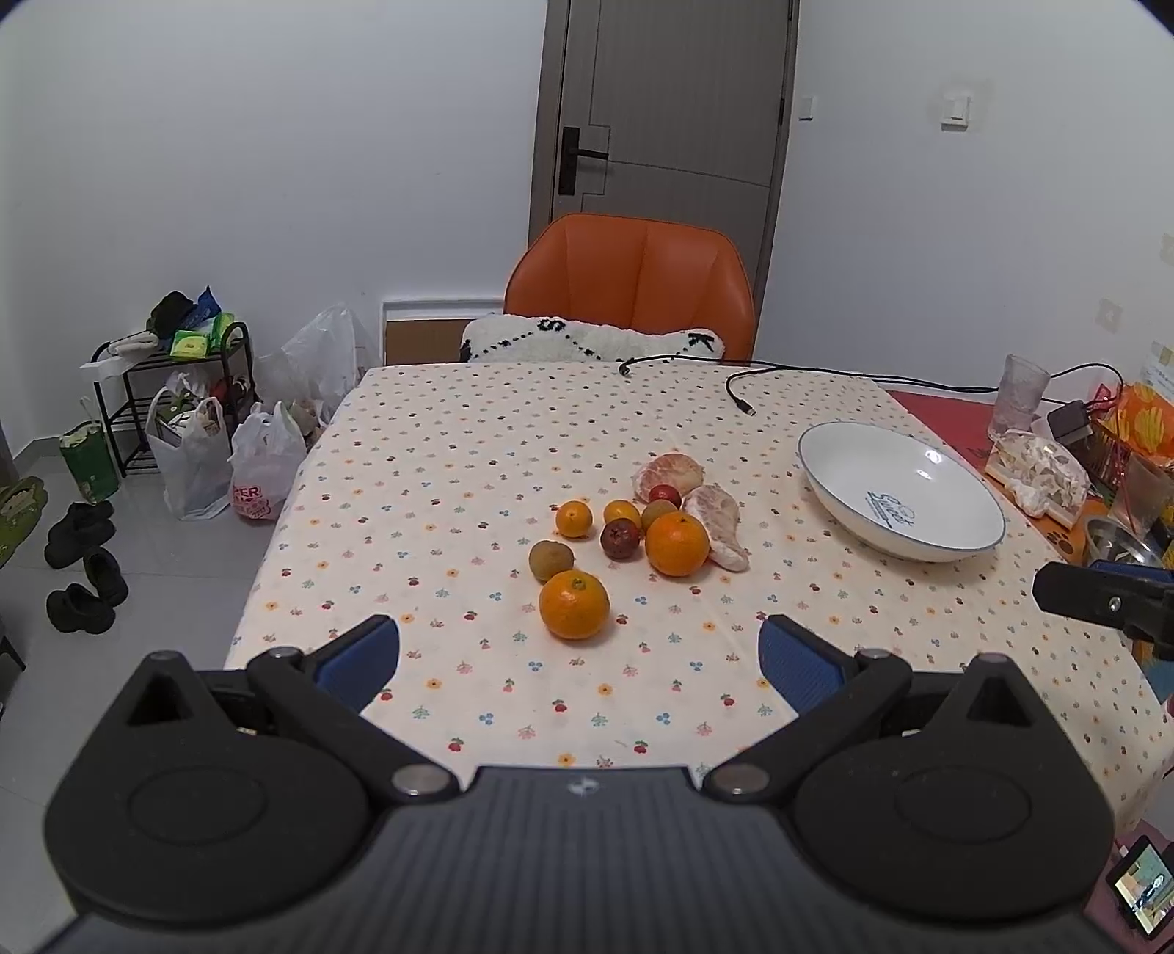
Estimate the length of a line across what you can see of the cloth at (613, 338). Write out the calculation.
Physical size ~ 46.9 cm
Edge pixels: (464, 338), (719, 338)
Size in pixels = 719 - 464 = 255 px
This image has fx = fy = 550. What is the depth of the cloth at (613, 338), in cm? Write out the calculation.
Distance from the camera = focal length * physical size / size in pixels = 550 * 46.9 / 255 = 101.2 cm
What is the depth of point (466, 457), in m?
0.465
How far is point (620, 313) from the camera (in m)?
1.058
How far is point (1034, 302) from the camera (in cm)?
78.9
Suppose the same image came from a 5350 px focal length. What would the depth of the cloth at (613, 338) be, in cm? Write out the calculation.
Distance from the camera = focal length * physical size / size in pixels = 5350 * 46.9 / 255 = 984.0 cm
